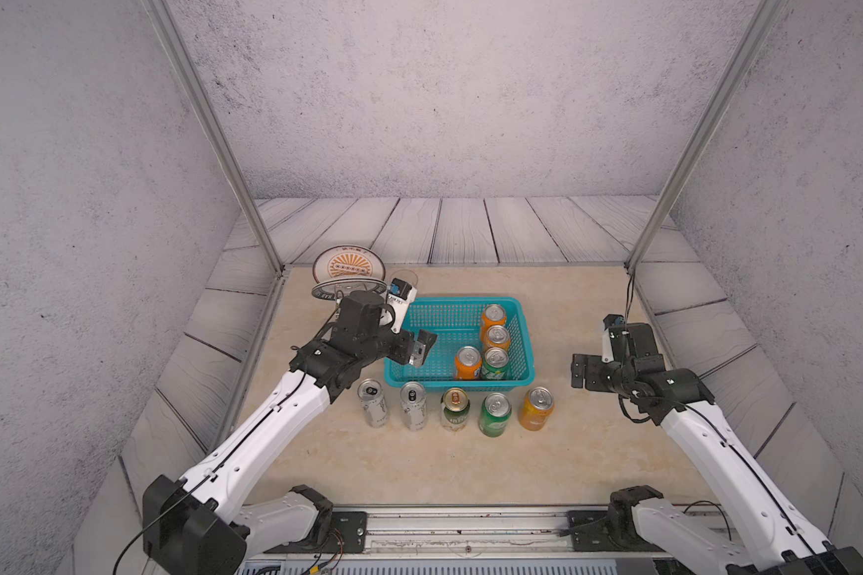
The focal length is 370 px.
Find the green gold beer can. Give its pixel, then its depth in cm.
(454, 401), 81.2 cm
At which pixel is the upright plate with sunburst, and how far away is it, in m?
(334, 261), 1.034 m
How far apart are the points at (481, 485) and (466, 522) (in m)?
0.077
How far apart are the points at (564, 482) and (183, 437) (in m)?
0.834
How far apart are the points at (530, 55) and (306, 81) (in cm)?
49.9
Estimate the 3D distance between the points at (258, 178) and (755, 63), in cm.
119.7
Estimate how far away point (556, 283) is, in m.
1.196
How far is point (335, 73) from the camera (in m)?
0.836
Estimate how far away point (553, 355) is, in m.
1.022
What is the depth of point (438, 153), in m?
0.979
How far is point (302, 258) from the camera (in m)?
1.250
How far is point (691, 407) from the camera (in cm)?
48.6
